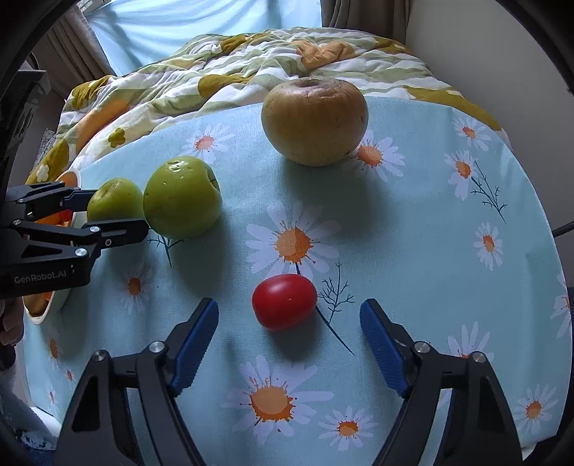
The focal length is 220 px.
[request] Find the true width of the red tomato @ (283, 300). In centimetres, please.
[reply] 3.4 centimetres.
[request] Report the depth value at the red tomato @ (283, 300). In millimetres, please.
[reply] 107 millimetres.
